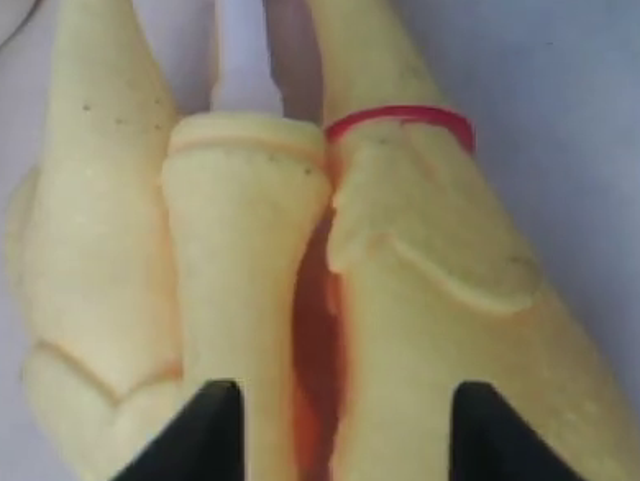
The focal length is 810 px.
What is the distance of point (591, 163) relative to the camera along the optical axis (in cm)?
25.2

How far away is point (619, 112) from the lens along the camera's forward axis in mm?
254

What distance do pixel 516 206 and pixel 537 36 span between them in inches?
2.32

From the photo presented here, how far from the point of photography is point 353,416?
0.587 feet

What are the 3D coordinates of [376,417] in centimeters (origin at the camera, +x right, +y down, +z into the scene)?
(1.2, 3.8, 17.4)

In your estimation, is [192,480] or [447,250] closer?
[192,480]

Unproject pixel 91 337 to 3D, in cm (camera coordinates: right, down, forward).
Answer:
(-5.5, 2.3, 19.6)

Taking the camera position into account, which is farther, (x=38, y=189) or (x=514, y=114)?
(x=514, y=114)

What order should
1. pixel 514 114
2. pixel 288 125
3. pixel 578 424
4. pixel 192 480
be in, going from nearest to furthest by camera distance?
pixel 192 480, pixel 578 424, pixel 288 125, pixel 514 114

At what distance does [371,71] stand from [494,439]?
0.15 metres

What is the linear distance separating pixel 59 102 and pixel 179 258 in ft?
0.17

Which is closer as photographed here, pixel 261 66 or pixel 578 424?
pixel 578 424

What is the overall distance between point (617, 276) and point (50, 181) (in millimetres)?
164

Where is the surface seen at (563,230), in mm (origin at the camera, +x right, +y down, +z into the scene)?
(76, -3, 250)

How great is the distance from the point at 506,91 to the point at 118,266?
142 mm

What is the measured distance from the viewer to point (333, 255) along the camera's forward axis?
194 millimetres

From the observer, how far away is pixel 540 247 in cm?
25.1

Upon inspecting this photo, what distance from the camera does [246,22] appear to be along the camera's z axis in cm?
21.5

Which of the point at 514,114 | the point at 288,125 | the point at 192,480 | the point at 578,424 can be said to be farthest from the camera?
the point at 514,114

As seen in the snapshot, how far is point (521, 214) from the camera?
255 millimetres

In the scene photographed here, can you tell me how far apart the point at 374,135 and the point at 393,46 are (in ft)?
0.14

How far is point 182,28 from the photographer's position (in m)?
0.31

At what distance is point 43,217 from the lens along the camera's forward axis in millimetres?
206
